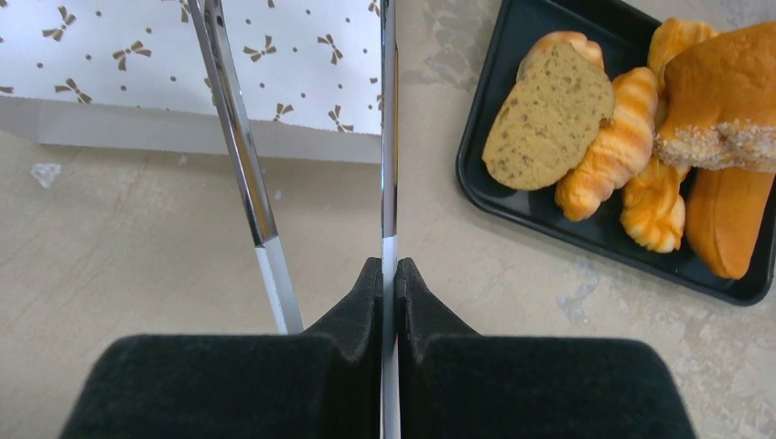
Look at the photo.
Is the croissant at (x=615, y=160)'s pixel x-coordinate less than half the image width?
No
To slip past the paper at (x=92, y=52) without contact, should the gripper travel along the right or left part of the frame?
Right
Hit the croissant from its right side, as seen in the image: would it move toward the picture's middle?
Yes
